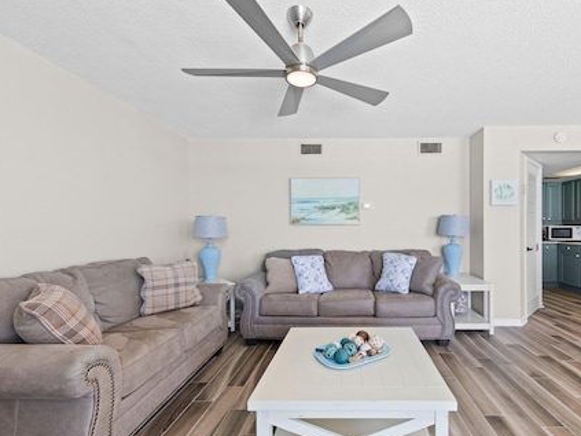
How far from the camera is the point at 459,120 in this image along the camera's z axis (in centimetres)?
324

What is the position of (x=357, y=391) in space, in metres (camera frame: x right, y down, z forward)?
(0.33, 0.81, 1.43)

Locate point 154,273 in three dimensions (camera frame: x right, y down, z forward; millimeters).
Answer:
(-1098, 475, 2926)

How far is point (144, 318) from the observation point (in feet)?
8.93

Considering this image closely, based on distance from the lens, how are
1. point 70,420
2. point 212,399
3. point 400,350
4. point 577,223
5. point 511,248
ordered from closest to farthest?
1. point 70,420
2. point 400,350
3. point 212,399
4. point 511,248
5. point 577,223

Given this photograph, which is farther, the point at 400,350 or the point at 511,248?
the point at 511,248

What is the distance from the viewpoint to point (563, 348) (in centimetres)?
265

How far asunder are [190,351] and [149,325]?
351 mm

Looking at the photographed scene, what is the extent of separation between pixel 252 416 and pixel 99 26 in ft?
8.29

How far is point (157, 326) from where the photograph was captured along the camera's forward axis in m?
2.48

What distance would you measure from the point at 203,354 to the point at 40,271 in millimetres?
1267

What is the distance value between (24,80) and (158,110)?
44.8 inches

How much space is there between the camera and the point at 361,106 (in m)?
3.02

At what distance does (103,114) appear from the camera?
10.3 feet

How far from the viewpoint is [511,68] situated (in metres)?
2.12

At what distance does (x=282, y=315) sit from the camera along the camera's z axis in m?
3.27

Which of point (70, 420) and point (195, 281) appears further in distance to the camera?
point (195, 281)

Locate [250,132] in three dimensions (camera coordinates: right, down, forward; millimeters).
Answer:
(-421, -1018, 4056)

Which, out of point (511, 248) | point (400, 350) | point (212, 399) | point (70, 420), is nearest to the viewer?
point (70, 420)

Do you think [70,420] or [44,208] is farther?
[44,208]

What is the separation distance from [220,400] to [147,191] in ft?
7.53

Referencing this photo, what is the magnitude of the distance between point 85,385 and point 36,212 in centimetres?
149

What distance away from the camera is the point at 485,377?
227cm
